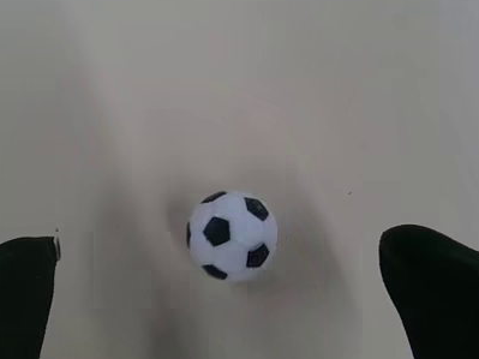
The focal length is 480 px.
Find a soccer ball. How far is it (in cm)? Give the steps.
Pixel: (233, 237)
Edges: (186, 236), (277, 236)
Size in pixels = 277 - 186 = 91 px
Physical size ≈ 2.3 cm
Depth = focal length × physical size / size in pixels = 480 × 2.3 / 91 = 12.1 cm
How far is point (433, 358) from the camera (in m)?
0.079
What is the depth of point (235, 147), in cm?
14.9
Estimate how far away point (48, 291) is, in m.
0.095
